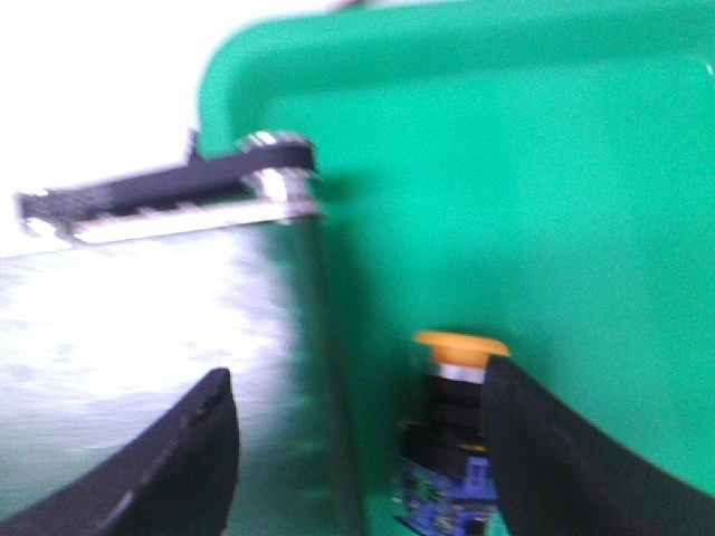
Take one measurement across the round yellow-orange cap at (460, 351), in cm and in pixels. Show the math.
Real span: about 1.2 cm
Opposite edges: (459, 365), (463, 334)
Span in pixels = sqrt((463 - 459)^2 + (365 - 334)^2) = 31 px
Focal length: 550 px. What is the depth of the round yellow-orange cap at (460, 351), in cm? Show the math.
Depth = focal length * real span / span in pixels = 550 * 1.2 / 31 = 21.3 cm
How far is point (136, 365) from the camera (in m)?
0.179
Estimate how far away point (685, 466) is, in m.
0.244
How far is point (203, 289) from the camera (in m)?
0.181
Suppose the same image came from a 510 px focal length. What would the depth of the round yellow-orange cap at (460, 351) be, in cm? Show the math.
Depth = focal length * real span / span in pixels = 510 * 1.2 / 31 = 19.7 cm
